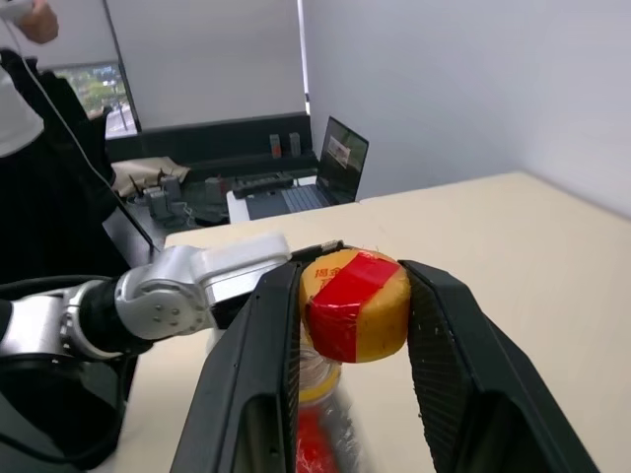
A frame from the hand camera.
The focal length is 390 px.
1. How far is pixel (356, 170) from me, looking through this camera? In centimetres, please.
92.8
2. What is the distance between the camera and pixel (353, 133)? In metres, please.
0.916
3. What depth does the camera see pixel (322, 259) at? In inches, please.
3.8
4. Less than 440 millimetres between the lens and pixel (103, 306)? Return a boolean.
True
